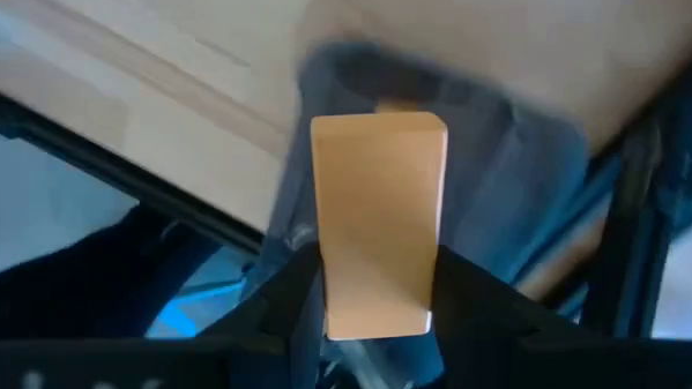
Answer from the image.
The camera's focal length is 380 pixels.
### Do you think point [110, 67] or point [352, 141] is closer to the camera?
point [352, 141]

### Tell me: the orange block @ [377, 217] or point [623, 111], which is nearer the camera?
the orange block @ [377, 217]

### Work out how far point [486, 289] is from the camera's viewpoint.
roughly 72 millimetres

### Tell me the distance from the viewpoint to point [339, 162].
roughly 86 millimetres

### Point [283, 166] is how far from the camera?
roughly 296 millimetres

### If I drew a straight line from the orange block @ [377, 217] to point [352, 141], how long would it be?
roughly 20 millimetres

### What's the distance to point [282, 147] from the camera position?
roughly 288 millimetres

